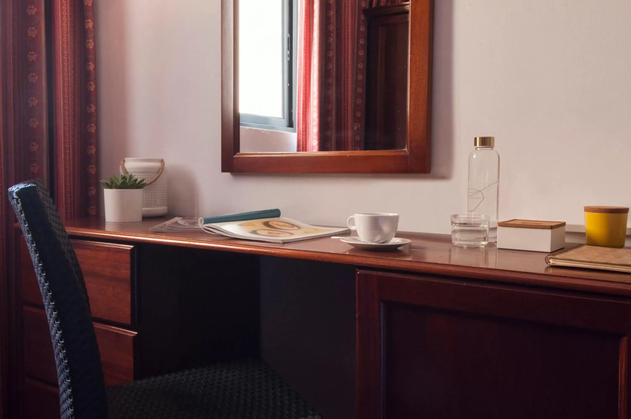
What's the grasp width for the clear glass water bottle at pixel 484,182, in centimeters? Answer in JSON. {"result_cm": 6.3}
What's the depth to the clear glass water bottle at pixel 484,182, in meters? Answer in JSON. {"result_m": 1.776}
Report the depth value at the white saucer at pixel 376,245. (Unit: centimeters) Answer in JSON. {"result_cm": 157.6}
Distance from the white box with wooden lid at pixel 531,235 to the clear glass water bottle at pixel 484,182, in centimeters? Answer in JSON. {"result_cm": 23.5}
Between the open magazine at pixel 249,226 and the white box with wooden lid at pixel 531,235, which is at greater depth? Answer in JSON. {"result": "open magazine"}
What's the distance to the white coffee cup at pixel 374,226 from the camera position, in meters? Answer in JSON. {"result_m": 1.586}
